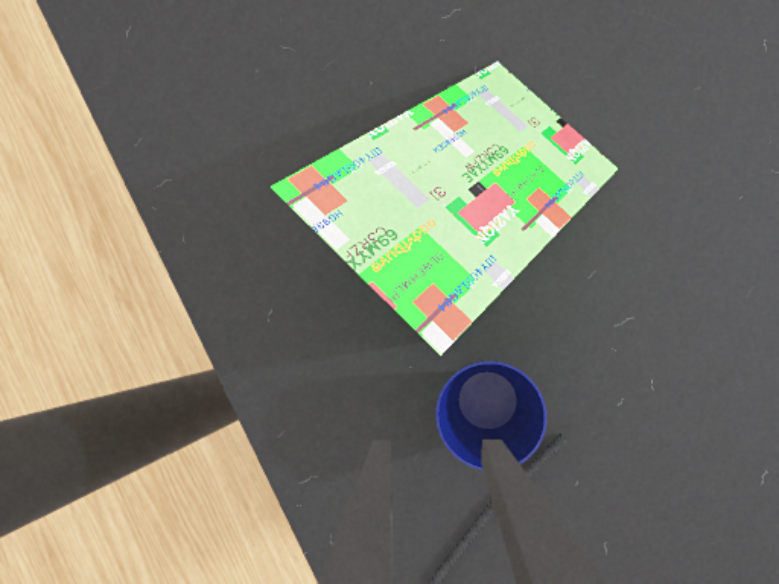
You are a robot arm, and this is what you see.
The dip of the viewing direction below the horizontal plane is 82 deg.
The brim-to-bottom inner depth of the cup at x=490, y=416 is 53 millimeters.
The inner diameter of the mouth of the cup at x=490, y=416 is 58 millimeters.
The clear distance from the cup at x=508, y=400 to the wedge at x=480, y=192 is 16 millimeters.
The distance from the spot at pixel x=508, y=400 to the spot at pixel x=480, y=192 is 142 millimeters.
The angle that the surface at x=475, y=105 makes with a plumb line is 48 deg.
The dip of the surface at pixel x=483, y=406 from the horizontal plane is 0 deg.
